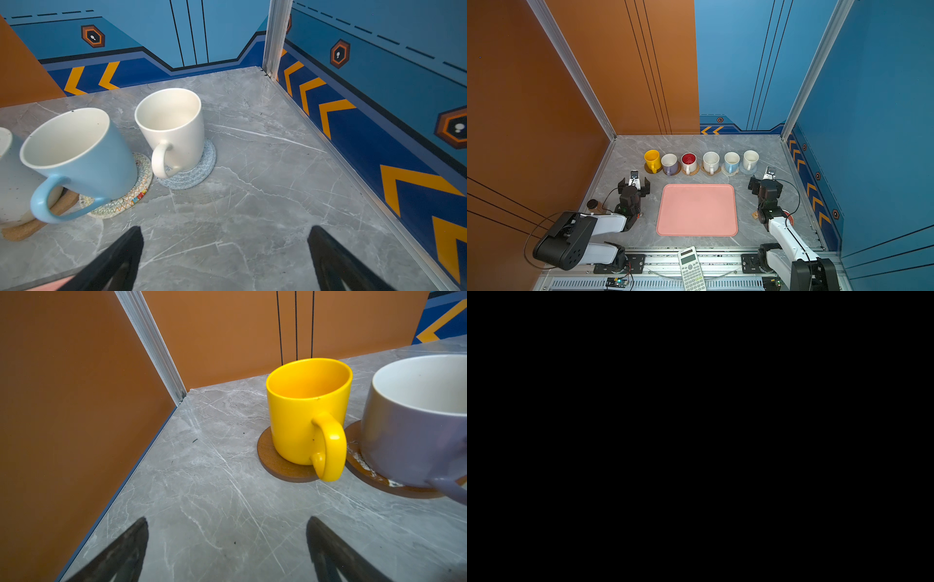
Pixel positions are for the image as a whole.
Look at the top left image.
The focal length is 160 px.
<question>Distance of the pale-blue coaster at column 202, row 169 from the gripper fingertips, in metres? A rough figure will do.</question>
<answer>The gap is 0.18 m.</answer>
